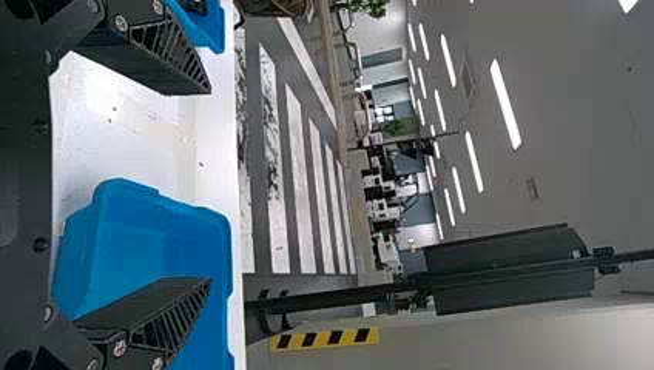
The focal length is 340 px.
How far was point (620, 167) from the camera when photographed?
2.496 m

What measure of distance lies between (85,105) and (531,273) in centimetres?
168.9

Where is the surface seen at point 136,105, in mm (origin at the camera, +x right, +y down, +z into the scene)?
(-285, -114, 485)

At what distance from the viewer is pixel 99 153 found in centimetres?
40.7

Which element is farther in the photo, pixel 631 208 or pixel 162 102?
pixel 631 208

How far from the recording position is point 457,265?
161.3 centimetres

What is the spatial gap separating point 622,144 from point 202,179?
3005mm

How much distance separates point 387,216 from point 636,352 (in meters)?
6.190

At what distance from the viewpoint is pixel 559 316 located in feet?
6.657

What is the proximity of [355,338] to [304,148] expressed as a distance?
2602mm

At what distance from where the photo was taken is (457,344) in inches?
83.69

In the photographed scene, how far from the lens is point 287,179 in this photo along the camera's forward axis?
136.87 inches

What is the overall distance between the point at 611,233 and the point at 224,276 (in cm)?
333.9

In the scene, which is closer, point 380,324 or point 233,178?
point 233,178

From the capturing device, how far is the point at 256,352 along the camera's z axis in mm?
2199

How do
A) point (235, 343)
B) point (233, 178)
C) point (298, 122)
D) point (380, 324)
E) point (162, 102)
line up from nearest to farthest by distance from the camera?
point (162, 102) < point (235, 343) < point (233, 178) < point (380, 324) < point (298, 122)

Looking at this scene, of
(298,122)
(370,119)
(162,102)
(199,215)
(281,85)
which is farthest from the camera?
(370,119)

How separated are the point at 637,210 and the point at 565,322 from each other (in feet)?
3.600

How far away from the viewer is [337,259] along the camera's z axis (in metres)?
5.065

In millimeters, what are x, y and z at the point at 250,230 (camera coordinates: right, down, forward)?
(-599, 345, 2460)

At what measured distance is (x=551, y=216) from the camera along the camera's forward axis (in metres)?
3.745

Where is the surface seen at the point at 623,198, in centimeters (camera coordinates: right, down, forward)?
(220.8, 11.1, 251.3)

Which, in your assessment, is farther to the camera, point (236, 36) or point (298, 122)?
point (298, 122)
